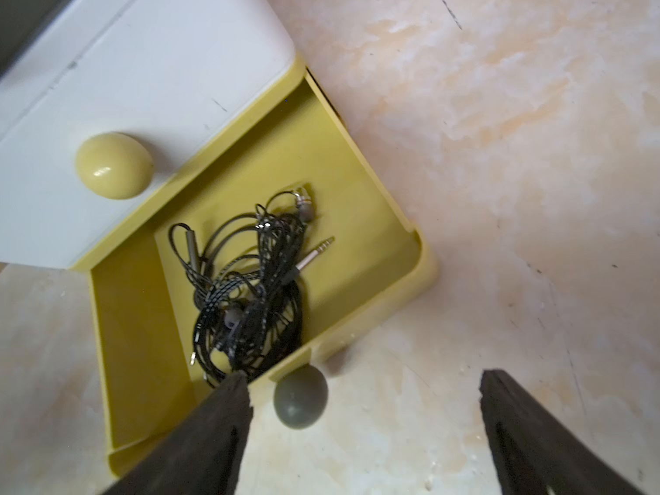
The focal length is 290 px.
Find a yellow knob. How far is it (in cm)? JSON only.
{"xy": [114, 163], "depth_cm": 13.1}
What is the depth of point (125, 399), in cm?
17.4
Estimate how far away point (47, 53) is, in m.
0.109
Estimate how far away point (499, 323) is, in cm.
16.2
